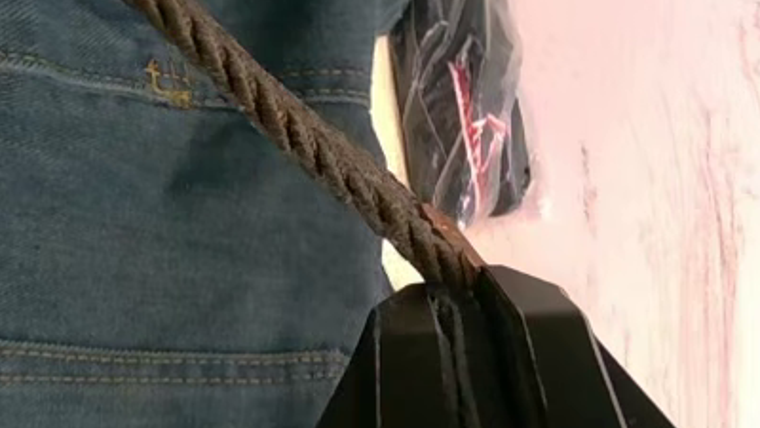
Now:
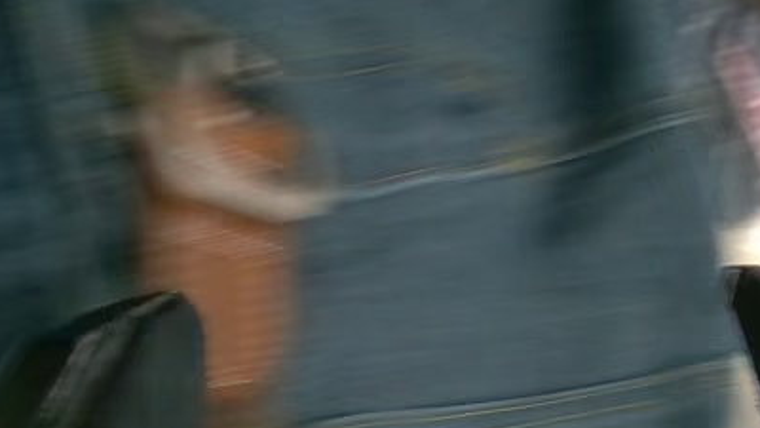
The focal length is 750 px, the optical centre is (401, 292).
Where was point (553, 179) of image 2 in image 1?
[205, 122]
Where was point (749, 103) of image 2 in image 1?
[465, 122]
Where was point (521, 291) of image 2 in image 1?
[126, 230]
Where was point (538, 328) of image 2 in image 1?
[137, 275]
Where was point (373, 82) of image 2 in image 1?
out of view
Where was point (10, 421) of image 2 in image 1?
on the gripper
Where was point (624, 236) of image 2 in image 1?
[268, 204]
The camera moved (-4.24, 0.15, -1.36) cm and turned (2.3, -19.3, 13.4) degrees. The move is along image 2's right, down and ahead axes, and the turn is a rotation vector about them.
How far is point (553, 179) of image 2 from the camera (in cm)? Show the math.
Match in image 1: (205, 122)
Lens distortion: small
Without the rotation = (205, 122) rotated by (-2.3, 19.3, -13.4) degrees = (431, 178)
Disparity in x = 431 - 553 = -122 px
Pixels from centre = 431 - 401 = 30 px
Depth = (focal length · move right - pixels from centre · move ahead) / disparity = (750 · (-4.24) - 30 · (-1.36)) / (-122) = (-3180 - (-40.8)) / (-122) = -3139.2 / (-122) = 25.7 cm
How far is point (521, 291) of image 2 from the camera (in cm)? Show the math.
Match in image 1: (126, 230)
Lens distortion: small
Without the rotation = (126, 230) rotated by (-2.3, 19.3, -13.4) degrees = (385, 296)
Disparity in x = 385 - 521 = -136 px
Pixels from centre = 385 - 401 = -16 px
Depth = (focal length · move right - pixels from centre · move ahead) / disparity = (750 · (-4.24) - (-16) · (-1.36)) / (-136) = (-3180 - 21.76) / (-136) = -3201.76 / (-136) = 23.5 cm
